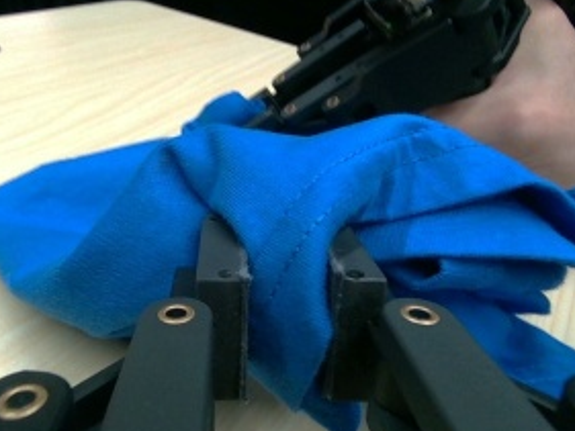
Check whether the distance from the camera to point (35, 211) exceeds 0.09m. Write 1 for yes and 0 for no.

1

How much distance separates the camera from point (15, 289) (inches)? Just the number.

5.1

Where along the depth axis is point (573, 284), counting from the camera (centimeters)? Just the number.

21.0

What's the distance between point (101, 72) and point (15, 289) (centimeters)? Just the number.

25.0

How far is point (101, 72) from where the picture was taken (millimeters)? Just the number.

331

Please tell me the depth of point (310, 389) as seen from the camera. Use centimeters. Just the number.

8.7

